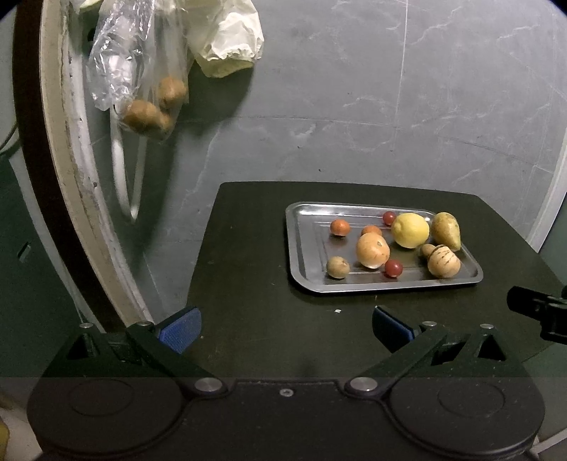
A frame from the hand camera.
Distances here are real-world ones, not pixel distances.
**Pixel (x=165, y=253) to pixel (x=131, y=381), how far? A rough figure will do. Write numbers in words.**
six hundred forty millimetres

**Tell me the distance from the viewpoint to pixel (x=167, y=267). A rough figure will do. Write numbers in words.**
six hundred sixty-four millimetres

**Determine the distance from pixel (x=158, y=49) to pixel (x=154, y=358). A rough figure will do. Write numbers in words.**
four hundred twenty-nine millimetres

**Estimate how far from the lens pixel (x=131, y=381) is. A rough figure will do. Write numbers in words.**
fifty-two millimetres

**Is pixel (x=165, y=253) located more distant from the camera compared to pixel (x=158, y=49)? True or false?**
true

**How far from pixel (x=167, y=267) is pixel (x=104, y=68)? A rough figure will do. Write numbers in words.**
five hundred thirty-eight millimetres

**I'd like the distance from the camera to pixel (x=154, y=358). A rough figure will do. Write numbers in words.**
seventy millimetres

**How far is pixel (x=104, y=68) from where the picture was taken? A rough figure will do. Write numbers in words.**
two hundred twelve millimetres

